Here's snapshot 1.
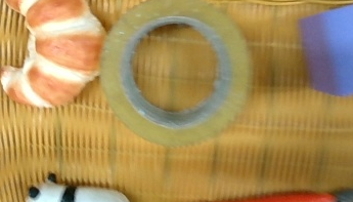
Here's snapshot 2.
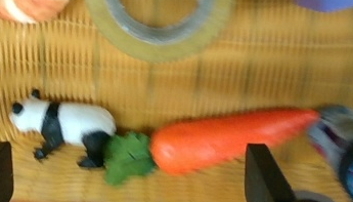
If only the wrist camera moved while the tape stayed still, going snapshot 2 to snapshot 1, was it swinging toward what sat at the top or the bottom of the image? the top
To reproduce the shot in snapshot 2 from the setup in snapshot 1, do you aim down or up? down
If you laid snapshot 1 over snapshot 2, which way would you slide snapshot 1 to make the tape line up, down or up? up
